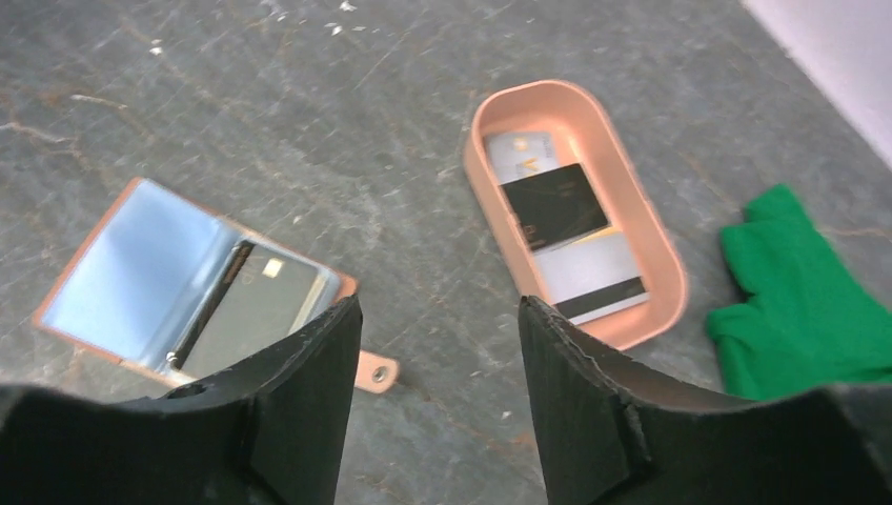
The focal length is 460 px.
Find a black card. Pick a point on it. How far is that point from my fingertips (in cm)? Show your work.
Where the fingertips would meet: at (438, 305), depth ≈ 15.0 cm
Black card: at (552, 199), depth ≈ 33.5 cm
Forward = object depth − fingertip depth = 33.5 − 15.0 = 18.5 cm
Right of the fingertips ≈ 8.2 cm
Down from the fingertips ≈ -5.7 cm
Straight-line distance = √(forward² + right² + down²) = √(18.5² + 8.2² + (-5.7)²) = 21.0 cm
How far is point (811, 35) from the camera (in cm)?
43.8
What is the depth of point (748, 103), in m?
0.41
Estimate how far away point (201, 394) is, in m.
0.07
